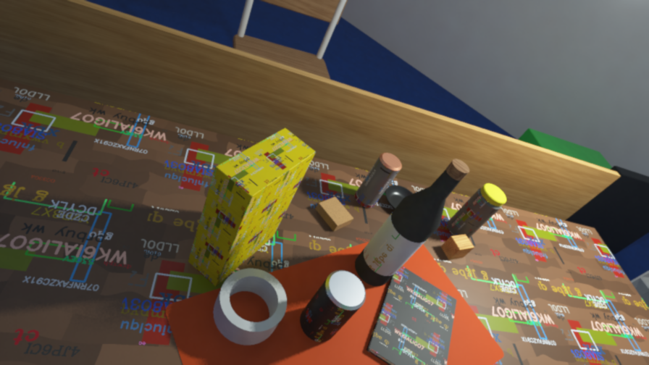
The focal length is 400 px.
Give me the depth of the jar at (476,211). Around 91.1 centimeters.
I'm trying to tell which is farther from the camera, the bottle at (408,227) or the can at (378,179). The can.
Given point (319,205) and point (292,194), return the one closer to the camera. Point (292,194).
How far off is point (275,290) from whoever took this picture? Around 63.5 centimeters.
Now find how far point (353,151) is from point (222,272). Around 57.6 centimeters.
